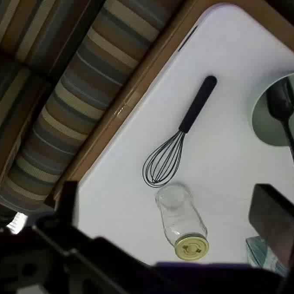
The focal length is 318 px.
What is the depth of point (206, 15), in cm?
58.5
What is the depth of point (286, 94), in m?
0.617
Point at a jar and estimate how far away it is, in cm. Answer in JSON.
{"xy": [179, 215], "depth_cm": 67.4}
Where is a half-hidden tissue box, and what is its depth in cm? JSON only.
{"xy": [257, 252], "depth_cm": 82.3}
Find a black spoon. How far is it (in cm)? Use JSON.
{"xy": [293, 149], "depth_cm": 62.3}
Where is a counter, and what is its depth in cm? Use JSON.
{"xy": [134, 92], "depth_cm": 69.0}
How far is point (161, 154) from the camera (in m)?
0.722
